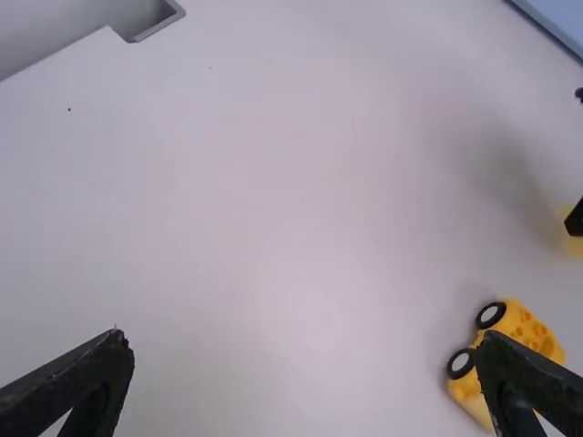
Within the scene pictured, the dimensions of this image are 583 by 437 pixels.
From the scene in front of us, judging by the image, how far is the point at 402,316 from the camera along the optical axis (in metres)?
0.286

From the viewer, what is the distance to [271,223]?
28.9 cm

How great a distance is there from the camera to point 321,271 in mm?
285

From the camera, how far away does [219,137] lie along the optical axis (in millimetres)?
305

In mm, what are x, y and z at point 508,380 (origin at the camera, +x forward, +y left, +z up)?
(80, -48, -36)

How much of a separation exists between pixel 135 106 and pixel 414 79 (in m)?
0.273

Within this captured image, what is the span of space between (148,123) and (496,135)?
0.340m

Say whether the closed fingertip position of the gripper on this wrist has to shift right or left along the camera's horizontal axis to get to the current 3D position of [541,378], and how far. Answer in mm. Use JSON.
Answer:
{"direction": "right", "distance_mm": 48}

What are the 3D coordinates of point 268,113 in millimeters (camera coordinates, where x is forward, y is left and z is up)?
(322, 28, 98)

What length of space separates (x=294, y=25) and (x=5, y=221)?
1.007 feet

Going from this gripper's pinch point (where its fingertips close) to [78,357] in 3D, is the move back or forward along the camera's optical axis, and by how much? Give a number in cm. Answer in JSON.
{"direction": "back", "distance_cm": 2.0}

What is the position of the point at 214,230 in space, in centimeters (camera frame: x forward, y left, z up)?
(27.8, 6.6, -0.7)

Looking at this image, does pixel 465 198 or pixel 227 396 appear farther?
pixel 465 198

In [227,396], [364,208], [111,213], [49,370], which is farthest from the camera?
[364,208]

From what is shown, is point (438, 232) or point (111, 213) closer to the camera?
point (111, 213)

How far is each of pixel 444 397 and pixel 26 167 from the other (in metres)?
0.364

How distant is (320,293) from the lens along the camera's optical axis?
279 millimetres

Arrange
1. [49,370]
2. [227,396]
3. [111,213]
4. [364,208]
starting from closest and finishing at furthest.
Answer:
[49,370] → [227,396] → [111,213] → [364,208]

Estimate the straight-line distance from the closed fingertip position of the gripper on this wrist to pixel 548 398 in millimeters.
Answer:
55

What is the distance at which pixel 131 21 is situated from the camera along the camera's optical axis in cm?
33.3

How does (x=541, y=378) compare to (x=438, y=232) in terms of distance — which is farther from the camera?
(x=438, y=232)

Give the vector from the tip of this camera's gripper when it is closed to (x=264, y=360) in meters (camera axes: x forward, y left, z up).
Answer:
(0.161, 0.026, -0.065)

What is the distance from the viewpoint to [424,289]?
0.974ft

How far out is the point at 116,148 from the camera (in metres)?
0.284

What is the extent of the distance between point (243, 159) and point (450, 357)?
23.4 centimetres

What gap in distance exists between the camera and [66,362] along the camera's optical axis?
7.2cm
